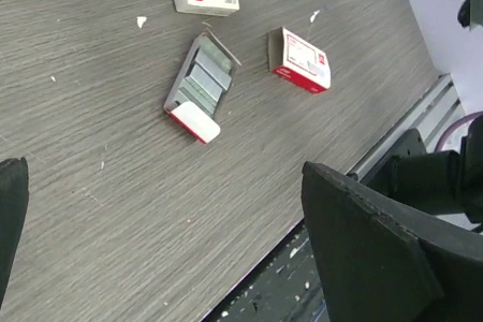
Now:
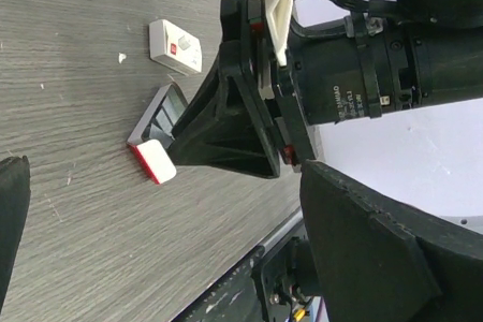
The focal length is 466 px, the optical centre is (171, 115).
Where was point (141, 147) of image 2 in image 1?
[176, 112]
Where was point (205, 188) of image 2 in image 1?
[270, 130]
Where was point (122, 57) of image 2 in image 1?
[142, 20]
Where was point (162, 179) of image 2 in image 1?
[209, 138]
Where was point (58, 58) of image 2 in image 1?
[65, 45]
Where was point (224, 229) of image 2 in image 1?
[301, 167]
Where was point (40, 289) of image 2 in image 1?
[91, 274]
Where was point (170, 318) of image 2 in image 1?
[246, 271]
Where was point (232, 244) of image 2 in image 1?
hidden
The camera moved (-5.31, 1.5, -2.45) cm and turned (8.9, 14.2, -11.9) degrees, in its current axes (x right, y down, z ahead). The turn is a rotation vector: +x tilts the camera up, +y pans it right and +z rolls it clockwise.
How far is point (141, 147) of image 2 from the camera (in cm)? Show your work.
Same point in image 1: (176, 112)
Lens distortion: small
Without the rotation = (176, 112) rotated by (-8.9, -14.2, 11.9) degrees = (51, 174)
Shift in x = 51 - 141 = -90 px
Pixels from centre = 51 - 171 = -120 px
Depth = (focal length * move right - pixels from centre * move ahead) / shift = (466 * (-5.31) - (-120) * (-2.45)) / (-90) = (-2474.46 - 294) / (-90) = -2768.46 / (-90) = 30.8 cm
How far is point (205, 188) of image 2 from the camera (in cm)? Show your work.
Same point in image 1: (270, 130)
Lens distortion: small
Without the rotation = (270, 130) rotated by (-8.9, -14.2, 11.9) degrees = (142, 210)
Shift in x = 142 - 205 = -63 px
Pixels from centre = 142 - 171 = -29 px
Depth = (focal length * move right - pixels from centre * move ahead) / shift = (466 * (-5.31) - (-29) * (-2.45)) / (-63) = (-2474.46 - 71.05) / (-63) = -2545.51 / (-63) = 40.4 cm
